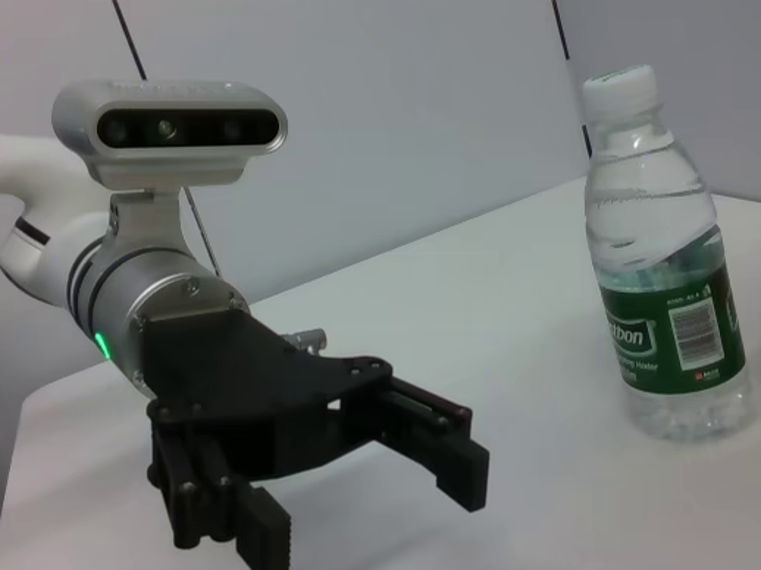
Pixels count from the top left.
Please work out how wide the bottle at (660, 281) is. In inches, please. Roughly 2.3 inches.
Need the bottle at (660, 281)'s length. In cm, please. About 17.9 centimetres.
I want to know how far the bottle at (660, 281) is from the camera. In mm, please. It's 405 millimetres away.
